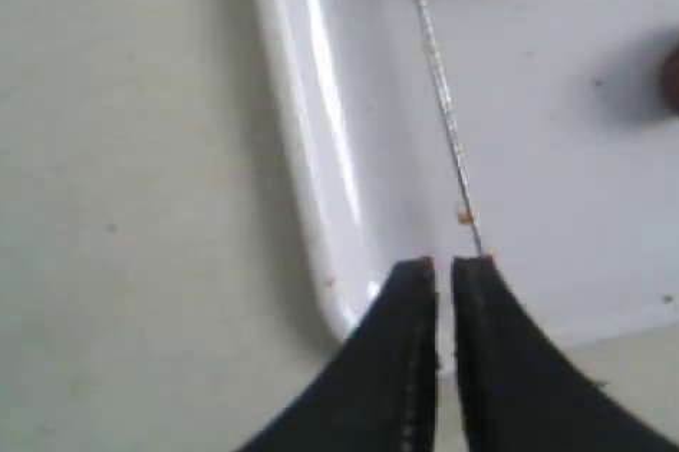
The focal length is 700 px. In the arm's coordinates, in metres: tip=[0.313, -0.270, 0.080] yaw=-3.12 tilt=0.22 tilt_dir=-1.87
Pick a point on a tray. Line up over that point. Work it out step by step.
Tray: pixel (630, 218)
Going straight down, the gripper lands at: (415, 181)
Gap right in the image ≈ 0.066 m
Gap up in the image ≈ -0.011 m
Image right, in the arm's axes = (cos(yaw), sin(yaw)) = (cos(-3.12), sin(-3.12)) = (-1.000, -0.022)
Image up, in the arm's axes = (-sin(yaw), cos(yaw)) = (0.022, -1.000)
Move = gap right × image right + gap up × image up = 0.066 × (-1.000, -0.022) + (-0.011) × (0.022, -1.000) = (-0.066, 0.010) m
New position = tip + move = (0.313, -0.270) + (-0.066, 0.010) = (0.247, -0.260) m
Distance to move = √((-0.066)² + 0.010²) = 0.067 m
Lined up before moving (within 0.02 m)? 0.067 ≥ 0.02, so no
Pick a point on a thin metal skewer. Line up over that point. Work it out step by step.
Thin metal skewer: pixel (432, 53)
Going straight down, the gripper lands at: (415, 181)
Gap right in the image ≈ 0.005 m
Gap up in the image ≈ 0.039 m
Image right, in the arm's axes = (cos(yaw), sin(yaw)) = (cos(-3.12), sin(-3.12)) = (-1.000, -0.022)
Image up, in the arm's axes = (-sin(yaw), cos(yaw)) = (0.022, -1.000)
Move = gap right × image right + gap up × image up = 0.005 × (-1.000, -0.022) + 0.039 × (0.022, -1.000) = (-0.004, -0.039) m
New position = tip + move = (0.313, -0.270) + (-0.004, -0.039) = (0.309, -0.309) m
Distance to move = √((-0.004)² + (-0.039)²) = 0.039 m
Lined up before moving (within 0.02 m)? 0.039 ≥ 0.02, so no
